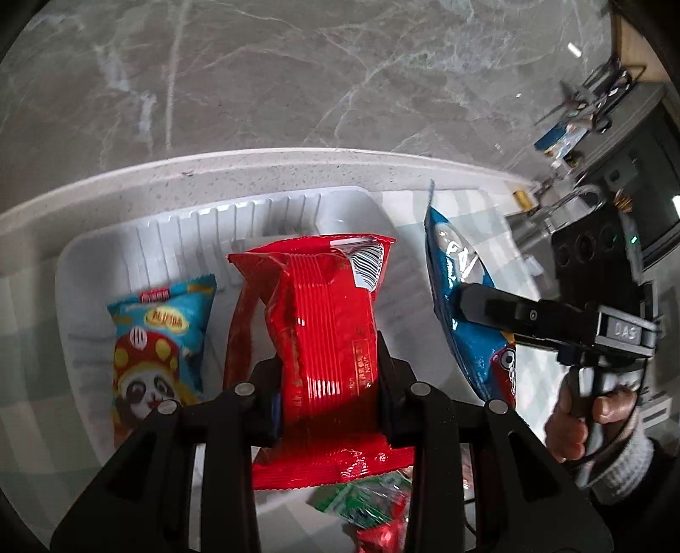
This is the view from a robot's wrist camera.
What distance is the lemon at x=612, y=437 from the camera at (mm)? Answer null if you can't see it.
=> null
Where in the image do you see a blue panda-print packet, and how far from the camera (in mm)? Answer null if you can't see it.
=> x=160, y=340, 134 mm
What is the distance between the camera and pixel x=413, y=272 (mm)?
=> roughly 299 mm
Is pixel x=357, y=55 nearer the camera than pixel x=366, y=200, or is it the reverse?
=> pixel x=357, y=55
